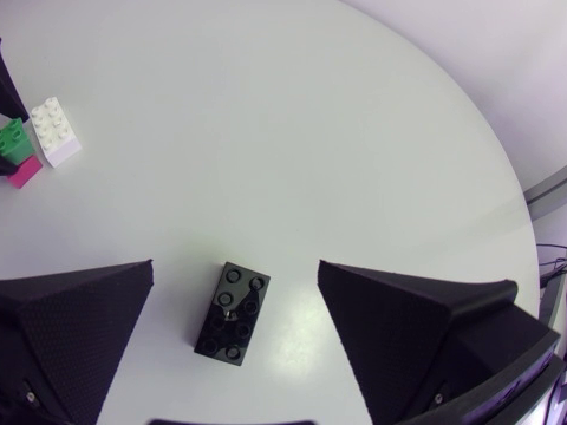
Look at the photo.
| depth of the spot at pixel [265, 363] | 17.0 centimetres. |
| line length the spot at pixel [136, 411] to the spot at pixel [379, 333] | 17.1 centimetres. |
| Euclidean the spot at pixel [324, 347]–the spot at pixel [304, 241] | 8.6 centimetres. |
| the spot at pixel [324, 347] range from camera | 18.8 centimetres. |
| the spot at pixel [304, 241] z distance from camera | 21.1 centimetres. |
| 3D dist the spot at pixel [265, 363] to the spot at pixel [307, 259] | 8.5 centimetres. |
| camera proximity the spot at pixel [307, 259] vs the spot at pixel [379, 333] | The spot at pixel [379, 333]. |
